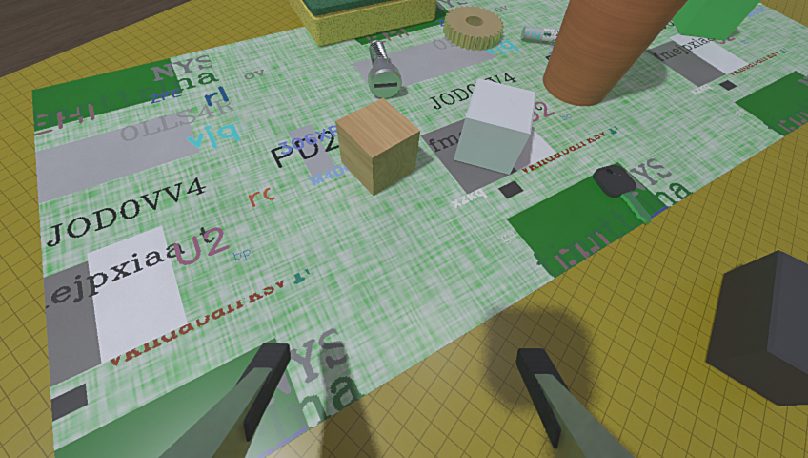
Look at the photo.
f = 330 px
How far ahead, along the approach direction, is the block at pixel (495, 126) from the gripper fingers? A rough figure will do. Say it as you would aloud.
nine centimetres

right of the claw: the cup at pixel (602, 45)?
yes

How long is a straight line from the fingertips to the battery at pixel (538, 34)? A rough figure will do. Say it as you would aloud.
twenty-eight centimetres

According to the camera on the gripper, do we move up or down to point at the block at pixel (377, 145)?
up

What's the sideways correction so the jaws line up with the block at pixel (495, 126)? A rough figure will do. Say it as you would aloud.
right five centimetres

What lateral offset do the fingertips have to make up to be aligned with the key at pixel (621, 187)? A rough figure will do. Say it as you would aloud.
right thirteen centimetres

